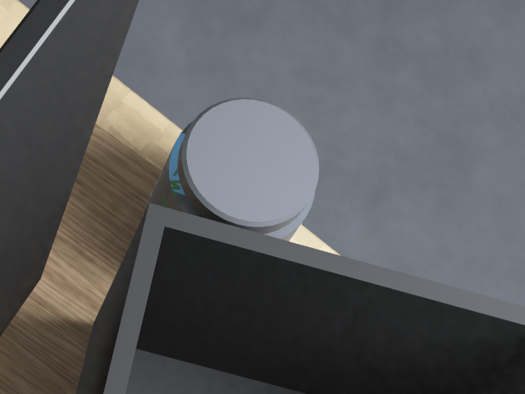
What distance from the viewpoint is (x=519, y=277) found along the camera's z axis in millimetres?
1837

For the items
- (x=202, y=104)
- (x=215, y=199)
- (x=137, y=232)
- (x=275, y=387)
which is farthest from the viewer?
(x=202, y=104)

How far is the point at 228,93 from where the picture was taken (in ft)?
6.03

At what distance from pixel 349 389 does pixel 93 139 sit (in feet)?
0.66

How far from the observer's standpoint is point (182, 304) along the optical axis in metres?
0.86

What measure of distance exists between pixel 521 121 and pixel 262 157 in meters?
1.08

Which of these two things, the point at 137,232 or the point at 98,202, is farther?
the point at 98,202

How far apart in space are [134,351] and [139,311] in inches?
0.73

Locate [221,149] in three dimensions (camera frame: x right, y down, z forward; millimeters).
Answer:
(-21, -23, 868)

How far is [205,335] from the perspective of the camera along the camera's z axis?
0.89m

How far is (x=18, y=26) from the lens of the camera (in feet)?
1.49

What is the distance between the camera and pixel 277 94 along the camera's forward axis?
6.077ft

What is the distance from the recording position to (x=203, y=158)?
864 millimetres

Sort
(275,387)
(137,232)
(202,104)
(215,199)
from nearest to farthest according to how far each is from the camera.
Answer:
(137,232) → (215,199) → (275,387) → (202,104)

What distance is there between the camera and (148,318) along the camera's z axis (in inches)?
34.96

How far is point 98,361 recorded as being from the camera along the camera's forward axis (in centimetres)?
82.6

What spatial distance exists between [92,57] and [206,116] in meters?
0.32

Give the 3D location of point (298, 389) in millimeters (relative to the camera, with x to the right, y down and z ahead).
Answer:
(19, 104, 941)

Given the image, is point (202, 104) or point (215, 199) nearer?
point (215, 199)

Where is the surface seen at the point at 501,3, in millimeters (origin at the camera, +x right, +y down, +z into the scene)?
(269, -217, 1965)

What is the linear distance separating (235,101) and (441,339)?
0.16 meters

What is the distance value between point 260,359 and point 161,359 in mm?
57
